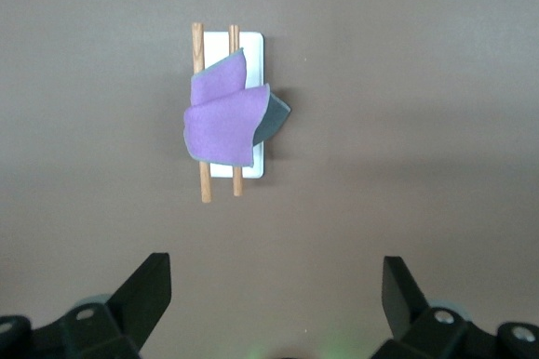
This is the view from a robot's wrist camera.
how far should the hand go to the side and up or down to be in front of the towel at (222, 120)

left by 95 mm, then up by 60 mm

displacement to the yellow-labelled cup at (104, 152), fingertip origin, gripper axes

not in view

